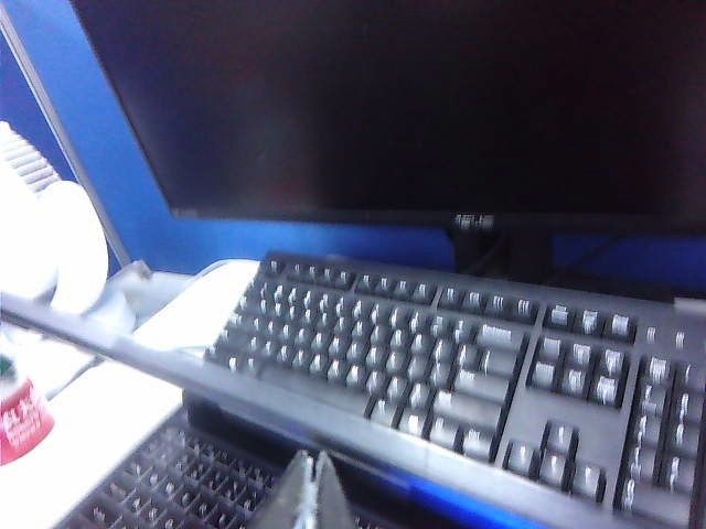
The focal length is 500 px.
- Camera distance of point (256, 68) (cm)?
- 35 cm
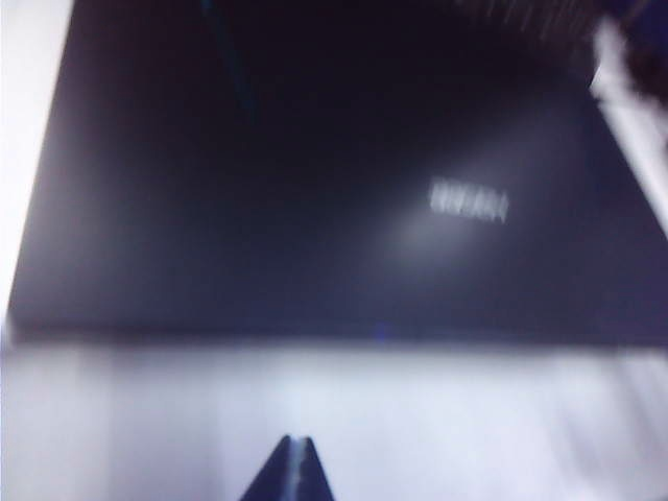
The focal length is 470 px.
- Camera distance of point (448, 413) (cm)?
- 19 cm
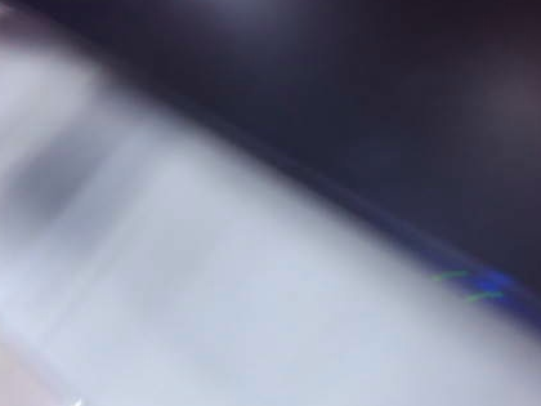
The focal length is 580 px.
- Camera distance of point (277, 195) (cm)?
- 23 cm
